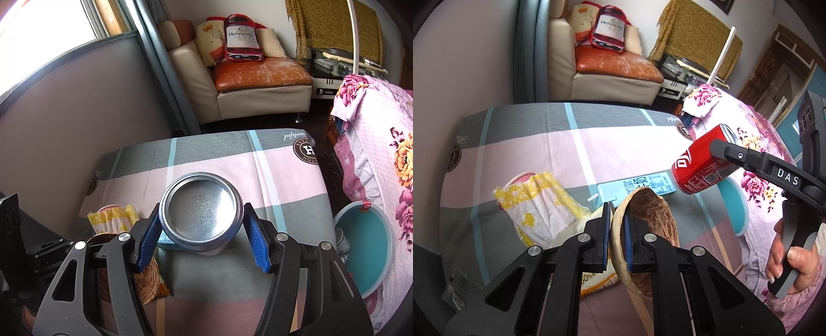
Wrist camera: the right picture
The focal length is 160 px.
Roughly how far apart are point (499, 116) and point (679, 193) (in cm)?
44.5

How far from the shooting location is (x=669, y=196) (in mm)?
248

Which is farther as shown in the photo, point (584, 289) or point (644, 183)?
point (644, 183)

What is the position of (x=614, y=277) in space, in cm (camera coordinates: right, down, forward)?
(-0.1, 14.1, 16.9)

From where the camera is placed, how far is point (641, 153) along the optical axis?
33.5 centimetres

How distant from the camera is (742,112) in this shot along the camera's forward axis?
601 mm

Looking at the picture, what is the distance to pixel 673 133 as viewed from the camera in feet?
1.352

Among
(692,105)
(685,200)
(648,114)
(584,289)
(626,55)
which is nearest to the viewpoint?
(584,289)

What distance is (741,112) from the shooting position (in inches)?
22.79

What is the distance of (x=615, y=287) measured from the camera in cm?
17.8

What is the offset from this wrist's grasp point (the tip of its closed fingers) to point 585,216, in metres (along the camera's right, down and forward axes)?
(-0.036, 0.025, 0.055)

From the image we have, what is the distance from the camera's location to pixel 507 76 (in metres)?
0.618

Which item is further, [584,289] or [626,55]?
[626,55]

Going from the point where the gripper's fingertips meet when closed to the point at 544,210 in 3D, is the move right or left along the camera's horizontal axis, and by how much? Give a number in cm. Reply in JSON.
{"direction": "left", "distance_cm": 7.8}

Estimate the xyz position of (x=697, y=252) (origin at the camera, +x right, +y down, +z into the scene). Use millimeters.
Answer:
(38, 39, 59)

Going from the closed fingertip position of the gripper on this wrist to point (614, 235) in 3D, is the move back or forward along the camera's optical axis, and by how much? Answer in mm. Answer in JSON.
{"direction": "back", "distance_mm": 46}

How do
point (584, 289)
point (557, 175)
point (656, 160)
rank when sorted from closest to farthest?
point (584, 289) < point (557, 175) < point (656, 160)

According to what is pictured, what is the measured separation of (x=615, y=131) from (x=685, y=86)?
1.439 metres

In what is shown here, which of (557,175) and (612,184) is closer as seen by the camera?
(612,184)

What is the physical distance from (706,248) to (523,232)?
1.022 feet

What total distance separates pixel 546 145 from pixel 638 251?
0.894ft

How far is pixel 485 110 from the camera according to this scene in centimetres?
29.2

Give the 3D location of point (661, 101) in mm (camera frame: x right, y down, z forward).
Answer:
(471, -671, 1449)

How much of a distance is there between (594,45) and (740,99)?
2775 mm

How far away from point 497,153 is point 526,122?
101mm

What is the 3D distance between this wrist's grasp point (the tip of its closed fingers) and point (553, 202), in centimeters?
8.7

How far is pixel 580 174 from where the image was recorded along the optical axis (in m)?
0.269
